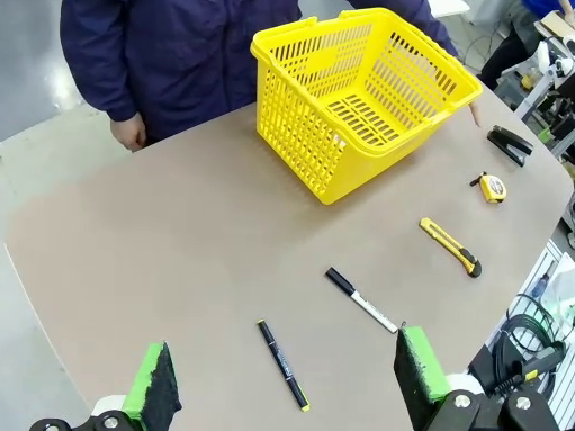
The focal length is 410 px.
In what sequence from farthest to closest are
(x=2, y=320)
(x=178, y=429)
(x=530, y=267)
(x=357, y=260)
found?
1. (x=2, y=320)
2. (x=530, y=267)
3. (x=357, y=260)
4. (x=178, y=429)

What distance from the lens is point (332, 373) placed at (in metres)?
0.52

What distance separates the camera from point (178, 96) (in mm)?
728

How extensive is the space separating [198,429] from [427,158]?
2.135 ft

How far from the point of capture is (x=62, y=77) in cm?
183.1

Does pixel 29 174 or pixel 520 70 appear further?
pixel 520 70

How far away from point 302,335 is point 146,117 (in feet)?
1.73

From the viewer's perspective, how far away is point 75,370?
435 mm

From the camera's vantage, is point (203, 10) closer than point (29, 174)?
Yes

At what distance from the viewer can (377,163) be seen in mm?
621

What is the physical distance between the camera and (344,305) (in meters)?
0.58

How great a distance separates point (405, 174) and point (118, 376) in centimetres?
59.9

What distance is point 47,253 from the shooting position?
501 mm

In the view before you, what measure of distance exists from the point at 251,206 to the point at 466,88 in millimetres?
441

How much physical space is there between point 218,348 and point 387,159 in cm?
39.6

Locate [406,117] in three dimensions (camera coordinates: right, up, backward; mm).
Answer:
(246, 202, -797)

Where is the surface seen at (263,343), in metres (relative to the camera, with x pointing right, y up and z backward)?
(-0.031, -0.171, -0.521)

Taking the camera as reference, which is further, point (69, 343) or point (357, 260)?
point (357, 260)

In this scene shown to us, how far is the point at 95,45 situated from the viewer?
58.3cm

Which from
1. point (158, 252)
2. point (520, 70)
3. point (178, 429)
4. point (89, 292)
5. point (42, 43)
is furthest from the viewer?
point (520, 70)

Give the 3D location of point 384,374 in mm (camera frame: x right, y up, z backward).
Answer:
(140, -225, -539)

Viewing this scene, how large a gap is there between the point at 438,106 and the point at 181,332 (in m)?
0.61

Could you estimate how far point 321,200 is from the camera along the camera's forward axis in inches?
25.46
